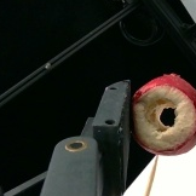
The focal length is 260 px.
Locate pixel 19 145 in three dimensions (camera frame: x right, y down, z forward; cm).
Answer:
(-33.4, 20.9, 125.1)

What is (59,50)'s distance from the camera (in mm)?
1357

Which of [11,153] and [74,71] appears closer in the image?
[11,153]

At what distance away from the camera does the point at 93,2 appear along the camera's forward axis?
144.6 cm

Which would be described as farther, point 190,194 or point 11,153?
point 11,153

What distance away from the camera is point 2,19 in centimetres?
129.2

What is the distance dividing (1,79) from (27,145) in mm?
318

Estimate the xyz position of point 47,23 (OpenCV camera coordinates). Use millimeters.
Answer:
(-242, -370, 1352)

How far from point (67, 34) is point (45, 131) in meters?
0.493

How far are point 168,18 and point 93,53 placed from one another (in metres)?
0.455

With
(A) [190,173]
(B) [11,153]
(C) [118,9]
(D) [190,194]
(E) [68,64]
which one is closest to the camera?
(D) [190,194]

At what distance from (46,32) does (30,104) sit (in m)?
0.364

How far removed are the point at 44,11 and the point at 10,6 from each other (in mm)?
150

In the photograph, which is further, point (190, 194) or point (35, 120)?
point (35, 120)

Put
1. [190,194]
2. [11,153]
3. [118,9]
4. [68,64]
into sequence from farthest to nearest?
[118,9] > [68,64] > [11,153] > [190,194]

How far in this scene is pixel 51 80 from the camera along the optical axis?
1317mm

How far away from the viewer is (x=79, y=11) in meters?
1.414

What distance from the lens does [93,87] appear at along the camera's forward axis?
4.541 ft

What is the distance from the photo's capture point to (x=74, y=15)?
140.1 centimetres

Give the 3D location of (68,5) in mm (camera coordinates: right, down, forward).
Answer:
(-149, -483, 1398)

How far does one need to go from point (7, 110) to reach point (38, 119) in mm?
132

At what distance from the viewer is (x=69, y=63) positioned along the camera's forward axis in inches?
53.33

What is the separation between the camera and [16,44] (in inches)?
51.14
